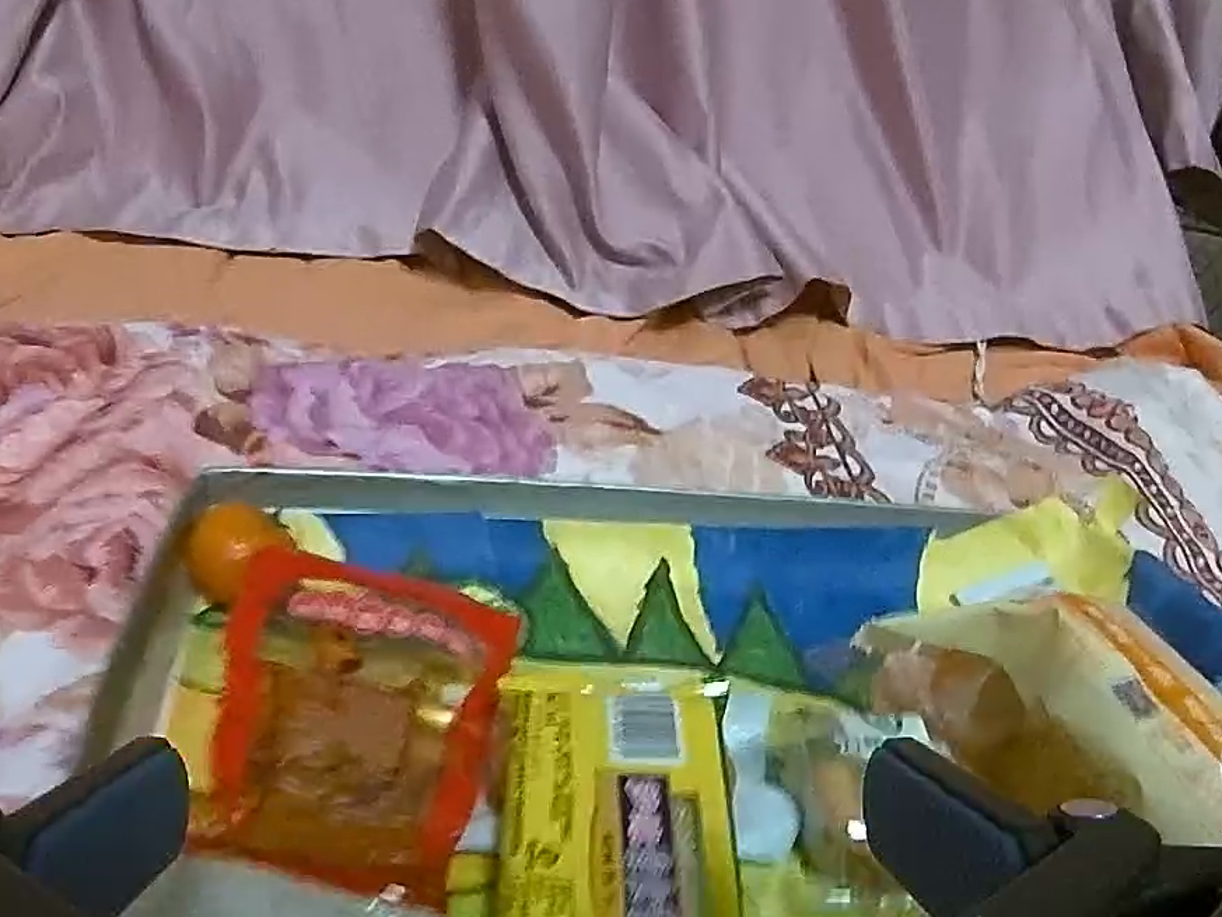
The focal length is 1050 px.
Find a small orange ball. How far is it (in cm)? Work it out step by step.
Location: (230, 538)
Edges: (194, 581), (262, 513)
Size in the image = sqrt((262 - 194)**2 + (581 - 513)**2) = 96 px
True size ~ 3.0 cm
Distance from the camera = focal length * true size / size in the image = 1050 * 3.0 / 96 = 32.8 cm
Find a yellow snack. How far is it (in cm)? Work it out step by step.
Location: (619, 874)
Edges: (500, 847), (733, 849)
Size in the image = sqrt((733 - 500)**2 + (849 - 847)**2) = 233 px
True size ~ 5.1 cm
Distance from the camera = focal length * true size / size in the image = 1050 * 5.1 / 233 = 23.0 cm
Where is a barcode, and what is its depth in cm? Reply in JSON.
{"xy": [641, 721], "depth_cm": 24.7}
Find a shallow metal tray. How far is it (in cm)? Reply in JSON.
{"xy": [144, 658], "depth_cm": 26.1}
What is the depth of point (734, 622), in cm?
35.2
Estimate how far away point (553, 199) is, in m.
0.697
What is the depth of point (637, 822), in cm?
22.2
